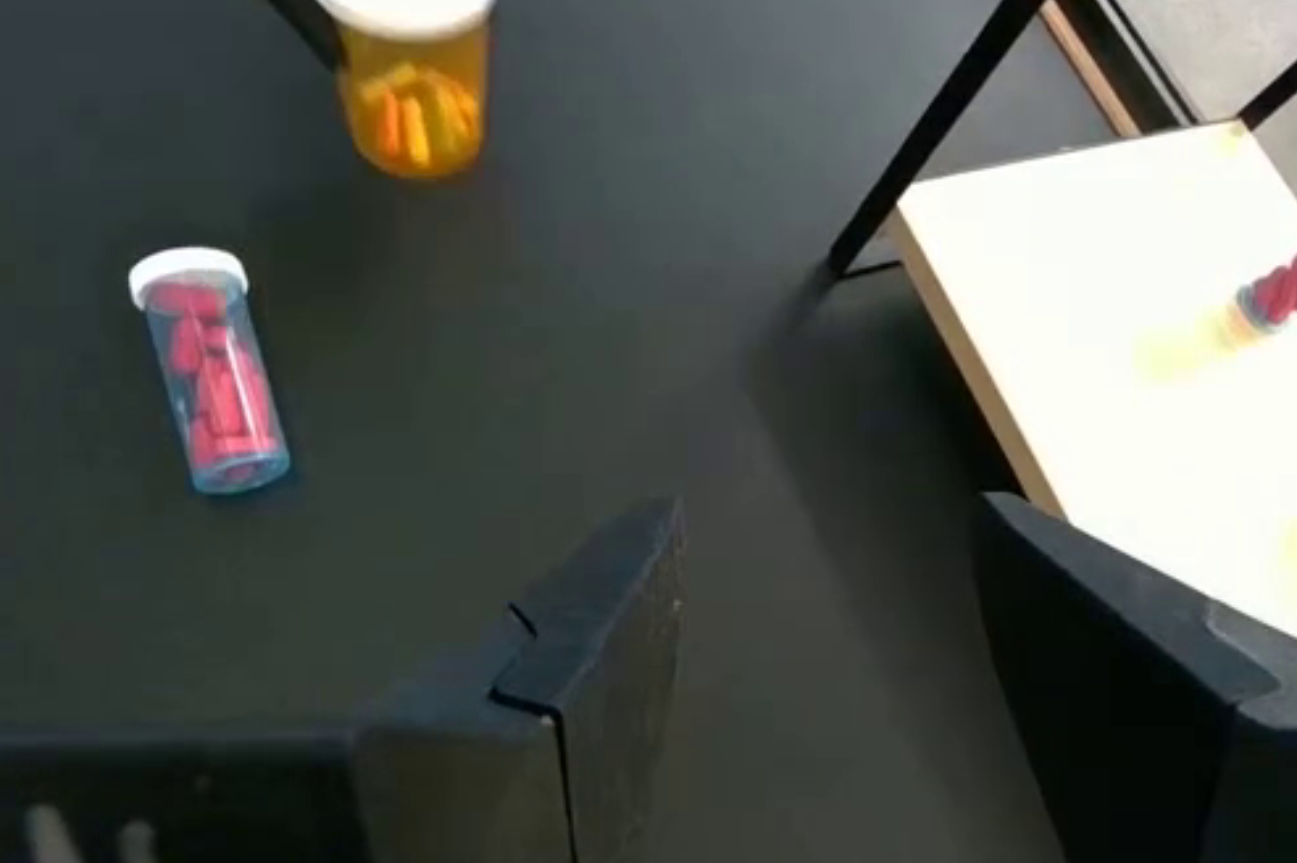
the red-pill bottle max extent:
6.6 centimeters
the red-pill bottle distance from viewpoint:
22.3 centimeters
